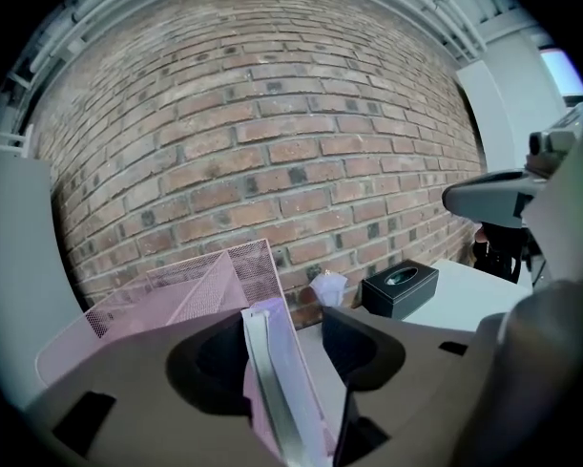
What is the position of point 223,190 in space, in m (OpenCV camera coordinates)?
(-0.142, -0.091, 0.281)

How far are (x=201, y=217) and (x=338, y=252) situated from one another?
0.33 metres

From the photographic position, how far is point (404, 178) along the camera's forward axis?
36.6 centimetres

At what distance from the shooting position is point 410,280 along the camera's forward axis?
30.8 cm

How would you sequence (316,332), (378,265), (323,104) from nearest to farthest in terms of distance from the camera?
(323,104), (316,332), (378,265)

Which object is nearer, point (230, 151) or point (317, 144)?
point (230, 151)

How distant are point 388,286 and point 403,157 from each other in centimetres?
39.2

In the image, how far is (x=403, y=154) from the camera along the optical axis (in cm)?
35.4

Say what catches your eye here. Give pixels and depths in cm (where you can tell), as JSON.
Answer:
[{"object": "black tissue box", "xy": [401, 286], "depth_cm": 30.4}, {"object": "pink mesh desk organizer", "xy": [168, 294]}, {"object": "thin notebook", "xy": [284, 380]}]

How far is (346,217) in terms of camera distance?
34.5 cm

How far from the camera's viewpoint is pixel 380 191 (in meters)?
0.35

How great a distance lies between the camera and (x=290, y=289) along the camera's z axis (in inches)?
13.66

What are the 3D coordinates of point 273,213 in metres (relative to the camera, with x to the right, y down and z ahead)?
(-0.039, -0.044, 0.309)

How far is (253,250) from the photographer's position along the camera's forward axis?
30.8 cm

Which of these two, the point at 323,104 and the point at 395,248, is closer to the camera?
the point at 323,104

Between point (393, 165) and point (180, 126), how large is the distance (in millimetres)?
563

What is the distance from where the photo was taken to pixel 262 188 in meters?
0.30

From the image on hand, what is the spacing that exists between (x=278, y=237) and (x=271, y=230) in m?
0.02
